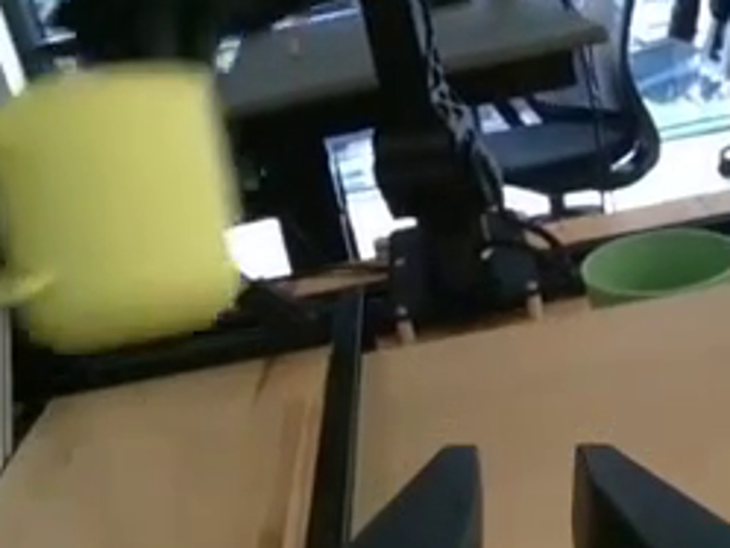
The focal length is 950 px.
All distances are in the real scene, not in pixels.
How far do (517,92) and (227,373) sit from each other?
1.752 ft

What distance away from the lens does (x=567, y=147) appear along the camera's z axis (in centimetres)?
280.2

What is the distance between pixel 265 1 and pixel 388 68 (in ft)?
0.993

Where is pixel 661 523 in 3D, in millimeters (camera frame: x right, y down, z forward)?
(26, 22, 81)

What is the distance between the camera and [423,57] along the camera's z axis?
69.8 cm

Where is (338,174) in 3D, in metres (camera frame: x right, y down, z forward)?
(-0.028, -0.116, 1.131)

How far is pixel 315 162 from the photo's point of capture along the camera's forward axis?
3.715ft

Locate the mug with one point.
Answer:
[83, 206]

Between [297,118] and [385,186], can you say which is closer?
[385,186]

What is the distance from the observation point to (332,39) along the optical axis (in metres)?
1.363

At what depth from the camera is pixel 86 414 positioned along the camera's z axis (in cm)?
79.1

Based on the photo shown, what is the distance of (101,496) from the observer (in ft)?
2.167

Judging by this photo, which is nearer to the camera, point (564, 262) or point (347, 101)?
point (564, 262)

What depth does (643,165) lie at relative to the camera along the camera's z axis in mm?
2858

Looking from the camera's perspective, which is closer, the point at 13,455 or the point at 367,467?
the point at 367,467

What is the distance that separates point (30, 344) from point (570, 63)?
67.1cm

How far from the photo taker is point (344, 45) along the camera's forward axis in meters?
1.299

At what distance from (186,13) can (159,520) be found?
0.362 metres
